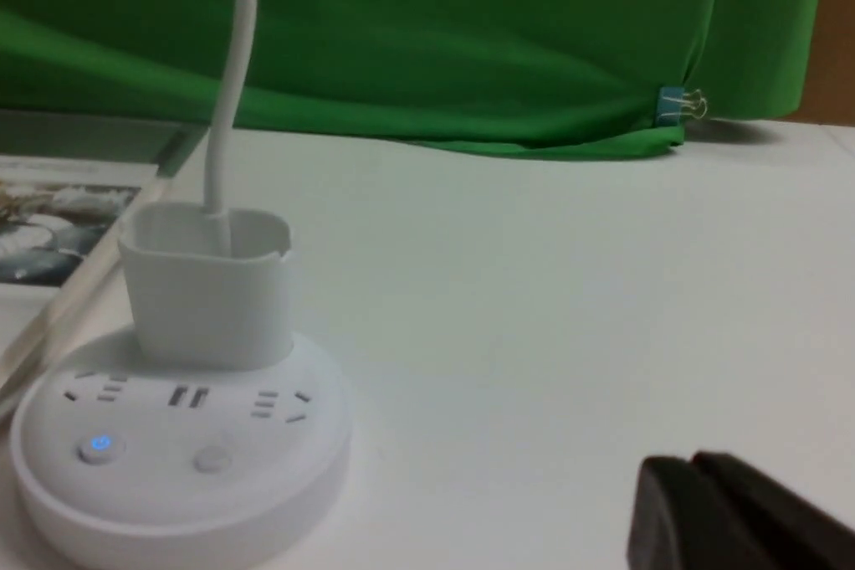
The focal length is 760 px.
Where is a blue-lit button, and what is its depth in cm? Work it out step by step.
Pixel: (99, 446)
Edges: (77, 448), (123, 448)
Span in the image = 123 - 77 = 46 px
Real span ~ 1.6 cm
Distance from the camera = focal length * real span / span in the image = 760 * 1.6 / 46 = 26.4 cm
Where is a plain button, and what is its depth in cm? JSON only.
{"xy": [212, 459], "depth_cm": 28.5}
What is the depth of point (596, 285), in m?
0.462
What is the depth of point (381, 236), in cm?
49.7
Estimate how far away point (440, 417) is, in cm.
35.6
